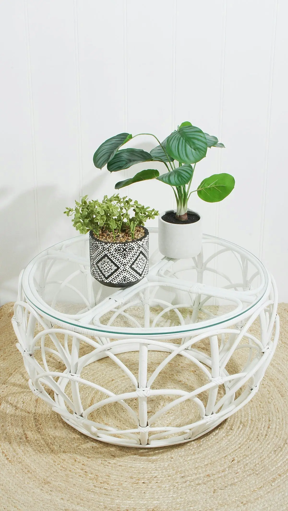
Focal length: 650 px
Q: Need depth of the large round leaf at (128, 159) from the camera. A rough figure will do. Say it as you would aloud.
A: Seven feet.
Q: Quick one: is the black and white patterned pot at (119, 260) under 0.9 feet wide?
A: Yes.
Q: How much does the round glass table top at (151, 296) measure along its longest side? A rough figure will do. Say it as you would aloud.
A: Two feet.
